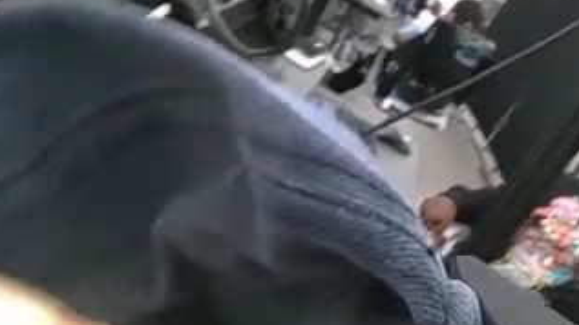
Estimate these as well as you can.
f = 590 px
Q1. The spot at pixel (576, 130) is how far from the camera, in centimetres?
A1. 59 centimetres.

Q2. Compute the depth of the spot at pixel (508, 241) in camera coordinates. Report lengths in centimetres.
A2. 66 centimetres.

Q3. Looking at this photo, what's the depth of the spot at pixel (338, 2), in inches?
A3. 140 inches.

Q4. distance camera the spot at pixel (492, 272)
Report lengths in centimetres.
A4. 9 centimetres.

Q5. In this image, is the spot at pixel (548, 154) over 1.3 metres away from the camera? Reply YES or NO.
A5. NO.

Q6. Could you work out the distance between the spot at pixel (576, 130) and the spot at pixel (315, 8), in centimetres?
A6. 309 centimetres.

